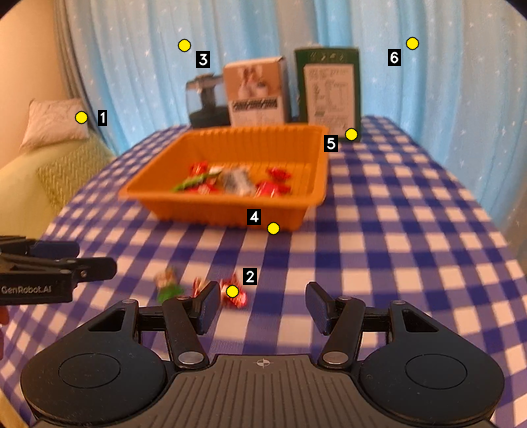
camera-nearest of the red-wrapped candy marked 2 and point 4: The red-wrapped candy marked 2
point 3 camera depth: 74.1 cm
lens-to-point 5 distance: 45.7 cm
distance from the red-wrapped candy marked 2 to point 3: 97.7 cm
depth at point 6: 49.0 cm
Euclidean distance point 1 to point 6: 163.5 cm
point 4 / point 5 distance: 30.2 cm
